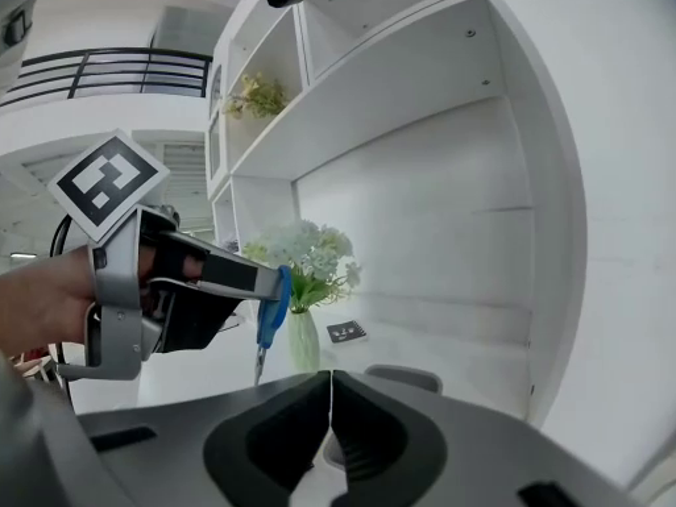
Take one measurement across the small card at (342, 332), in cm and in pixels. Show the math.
Actual size ≈ 8.5 cm
Endpoints: (329, 335), (363, 328)
Size in pixels = sqrt((363 - 329)^2 + (335 - 328)^2) = 35 px
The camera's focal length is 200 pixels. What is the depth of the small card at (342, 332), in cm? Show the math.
Depth = focal length * actual size / size in pixels = 200 * 8.5 / 35 = 48.6 cm
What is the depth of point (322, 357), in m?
0.40
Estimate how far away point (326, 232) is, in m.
0.28
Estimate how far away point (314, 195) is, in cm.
66.9
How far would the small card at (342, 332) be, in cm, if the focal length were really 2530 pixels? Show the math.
Depth = focal length * actual size / size in pixels = 2530 * 8.5 / 35 = 614.4 cm
